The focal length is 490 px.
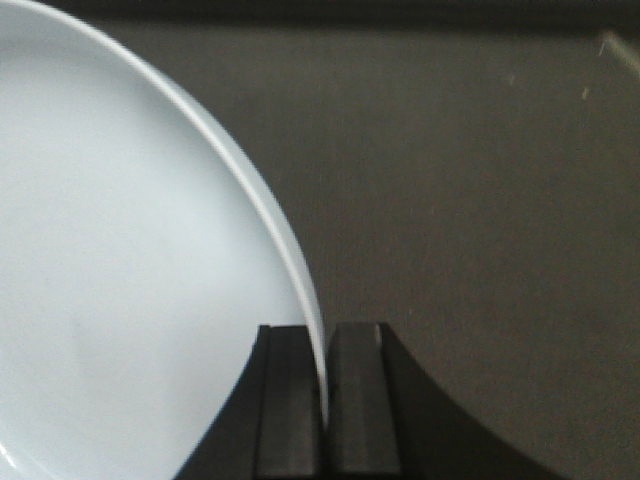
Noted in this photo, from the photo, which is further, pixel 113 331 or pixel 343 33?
pixel 343 33

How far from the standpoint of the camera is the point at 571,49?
0.78 metres

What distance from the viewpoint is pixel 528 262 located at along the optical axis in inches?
17.48

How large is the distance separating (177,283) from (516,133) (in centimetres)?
55.0

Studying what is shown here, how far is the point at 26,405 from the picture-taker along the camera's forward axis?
0.548 feet

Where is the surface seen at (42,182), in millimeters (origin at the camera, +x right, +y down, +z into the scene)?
(-84, -12, 150)

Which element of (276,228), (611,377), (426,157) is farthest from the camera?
(426,157)

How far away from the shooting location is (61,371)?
162 millimetres

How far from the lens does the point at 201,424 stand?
0.15m

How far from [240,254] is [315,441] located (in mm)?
65

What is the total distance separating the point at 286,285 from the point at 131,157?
57 mm

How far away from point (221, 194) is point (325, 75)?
603 millimetres

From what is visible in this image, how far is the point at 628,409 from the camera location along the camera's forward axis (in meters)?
0.34

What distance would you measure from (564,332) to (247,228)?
343 mm

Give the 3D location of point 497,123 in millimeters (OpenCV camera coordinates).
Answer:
(221, -124, 619)

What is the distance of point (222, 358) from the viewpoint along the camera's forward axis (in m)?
0.14

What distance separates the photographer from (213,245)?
13.9 centimetres

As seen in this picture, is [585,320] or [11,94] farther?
[585,320]

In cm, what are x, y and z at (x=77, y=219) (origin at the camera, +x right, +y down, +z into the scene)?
(-7.3, -0.1, 15.0)

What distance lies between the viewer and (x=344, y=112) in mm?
630

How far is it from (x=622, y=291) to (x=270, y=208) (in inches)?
16.14

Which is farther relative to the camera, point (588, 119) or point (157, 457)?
point (588, 119)

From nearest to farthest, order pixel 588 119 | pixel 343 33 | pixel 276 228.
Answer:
pixel 276 228, pixel 588 119, pixel 343 33
